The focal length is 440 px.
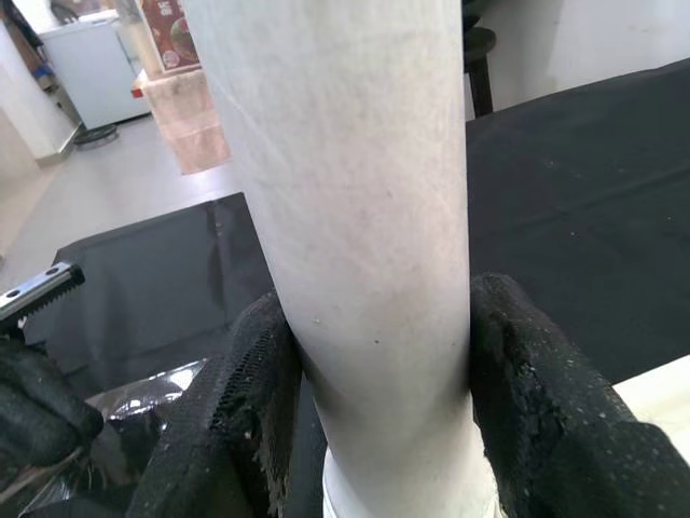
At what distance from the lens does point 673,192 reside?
29.1cm

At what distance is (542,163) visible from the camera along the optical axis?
0.35 metres

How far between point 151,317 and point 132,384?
5.8 cm

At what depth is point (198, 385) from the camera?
0.07 m

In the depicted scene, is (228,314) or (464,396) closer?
(464,396)

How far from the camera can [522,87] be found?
949mm

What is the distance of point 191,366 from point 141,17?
0.72m

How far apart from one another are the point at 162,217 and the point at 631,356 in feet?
1.26

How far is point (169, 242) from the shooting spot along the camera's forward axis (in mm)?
374

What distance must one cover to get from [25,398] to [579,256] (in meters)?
0.30

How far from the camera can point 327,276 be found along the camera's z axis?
63 millimetres

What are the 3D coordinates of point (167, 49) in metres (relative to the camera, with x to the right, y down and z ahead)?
(-0.321, -0.369, 0.779)

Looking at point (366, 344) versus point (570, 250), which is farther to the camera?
point (570, 250)

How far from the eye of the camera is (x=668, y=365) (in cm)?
20.2

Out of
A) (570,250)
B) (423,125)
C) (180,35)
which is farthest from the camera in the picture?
(180,35)

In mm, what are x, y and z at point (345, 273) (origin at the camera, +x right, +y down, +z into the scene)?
(0, 3, 61)

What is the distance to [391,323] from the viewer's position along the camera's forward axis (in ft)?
0.21

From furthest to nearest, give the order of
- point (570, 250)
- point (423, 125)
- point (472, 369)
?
1. point (570, 250)
2. point (472, 369)
3. point (423, 125)

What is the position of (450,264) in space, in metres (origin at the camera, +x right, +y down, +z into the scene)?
(0.016, 0.002, 0.065)

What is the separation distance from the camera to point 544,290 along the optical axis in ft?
0.81

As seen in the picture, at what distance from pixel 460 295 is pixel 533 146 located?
1.131 feet

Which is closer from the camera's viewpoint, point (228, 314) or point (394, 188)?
point (394, 188)

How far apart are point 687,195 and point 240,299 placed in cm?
30.5
